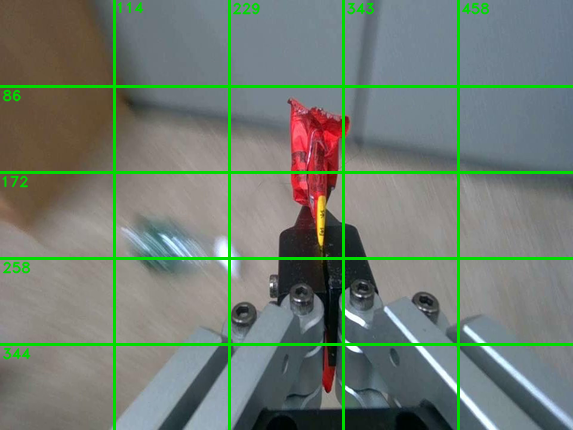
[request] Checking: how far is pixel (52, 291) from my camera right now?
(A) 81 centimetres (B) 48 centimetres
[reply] B
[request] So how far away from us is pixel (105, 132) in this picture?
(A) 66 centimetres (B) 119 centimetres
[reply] A
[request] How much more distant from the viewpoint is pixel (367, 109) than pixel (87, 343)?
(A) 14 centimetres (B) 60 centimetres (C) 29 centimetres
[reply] A
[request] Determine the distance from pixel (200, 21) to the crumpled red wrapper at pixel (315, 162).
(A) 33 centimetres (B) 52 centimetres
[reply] B
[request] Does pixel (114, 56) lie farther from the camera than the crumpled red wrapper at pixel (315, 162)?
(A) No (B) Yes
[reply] B
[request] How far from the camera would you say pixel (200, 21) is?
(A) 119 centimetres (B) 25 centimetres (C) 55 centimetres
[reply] C
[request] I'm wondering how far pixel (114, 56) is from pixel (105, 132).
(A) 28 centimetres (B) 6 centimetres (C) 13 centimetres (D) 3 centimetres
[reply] C
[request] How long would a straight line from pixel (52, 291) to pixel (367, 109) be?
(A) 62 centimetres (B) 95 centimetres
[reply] A
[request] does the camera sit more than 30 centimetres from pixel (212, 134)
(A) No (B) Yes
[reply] B
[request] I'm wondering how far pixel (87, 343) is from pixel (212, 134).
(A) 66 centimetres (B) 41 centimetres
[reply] B
